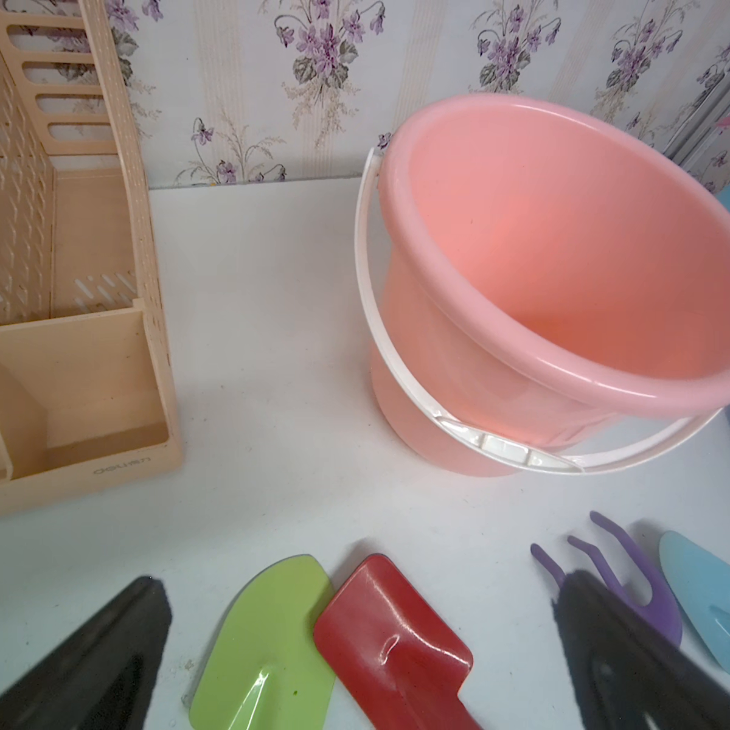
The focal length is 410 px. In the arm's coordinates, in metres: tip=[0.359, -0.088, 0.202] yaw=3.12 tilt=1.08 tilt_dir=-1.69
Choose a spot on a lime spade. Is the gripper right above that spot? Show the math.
Lime spade: at (262, 650)
Going straight down, the gripper lands at: (309, 635)
Offset right in the image: about -0.026 m
Offset up in the image: about -0.007 m
Image right, in the arm's axes = (cos(yaw), sin(yaw)) = (cos(3.12), sin(3.12)) = (-1.000, 0.022)
Image up, in the arm's axes = (-sin(yaw), cos(yaw)) = (-0.022, -1.000)
Move = offset right * image right + offset up * image up = -0.026 * (-1.000, 0.022) + (-0.007) * (-0.022, -1.000) = (0.026, 0.006) m
New position = tip + move = (0.359, -0.088) + (0.026, 0.006) = (0.385, -0.082) m
Length of the move = sqrt(0.026^2 + 0.006^2) = 0.027 m
Lined up (within 0.02 m)? 0.027 >= 0.02, so no
